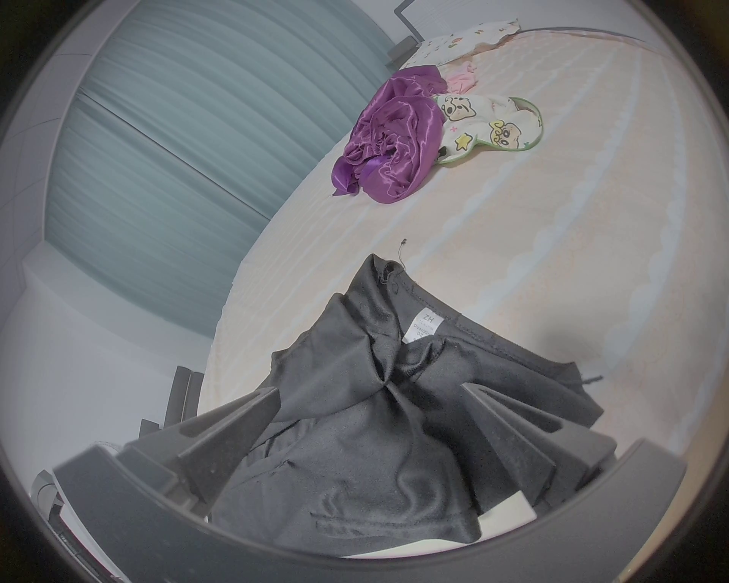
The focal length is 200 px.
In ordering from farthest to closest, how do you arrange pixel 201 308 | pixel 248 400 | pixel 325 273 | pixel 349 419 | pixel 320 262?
pixel 201 308
pixel 320 262
pixel 325 273
pixel 349 419
pixel 248 400

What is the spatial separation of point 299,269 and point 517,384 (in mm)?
362

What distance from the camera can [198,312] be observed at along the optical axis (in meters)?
1.791

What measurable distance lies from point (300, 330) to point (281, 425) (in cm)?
12.3

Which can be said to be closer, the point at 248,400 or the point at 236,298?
the point at 248,400

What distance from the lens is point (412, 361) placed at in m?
0.124

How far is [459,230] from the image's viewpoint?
6.29 inches

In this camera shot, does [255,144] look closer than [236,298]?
No

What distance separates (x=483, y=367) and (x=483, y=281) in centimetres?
6.1

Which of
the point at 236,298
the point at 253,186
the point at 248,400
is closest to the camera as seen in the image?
the point at 248,400

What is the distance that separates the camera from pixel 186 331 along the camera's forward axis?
182.5 centimetres

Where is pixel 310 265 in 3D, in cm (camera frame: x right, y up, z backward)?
(-9.5, 4.6, -33.8)

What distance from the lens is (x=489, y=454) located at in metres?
0.068

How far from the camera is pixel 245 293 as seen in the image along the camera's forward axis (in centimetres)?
64.4

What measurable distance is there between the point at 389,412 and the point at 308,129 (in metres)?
1.687

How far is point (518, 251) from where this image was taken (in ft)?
0.381

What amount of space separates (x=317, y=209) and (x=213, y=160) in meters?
1.376

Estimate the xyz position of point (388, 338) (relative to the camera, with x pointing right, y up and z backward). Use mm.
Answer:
(18, -35, -143)

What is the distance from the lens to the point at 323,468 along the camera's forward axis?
11.6 centimetres

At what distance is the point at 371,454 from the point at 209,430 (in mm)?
98

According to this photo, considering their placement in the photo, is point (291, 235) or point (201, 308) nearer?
point (291, 235)

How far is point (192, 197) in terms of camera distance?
116.1 centimetres

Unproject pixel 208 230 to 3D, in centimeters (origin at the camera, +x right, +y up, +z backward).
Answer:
(-133.3, 52.3, -136.4)
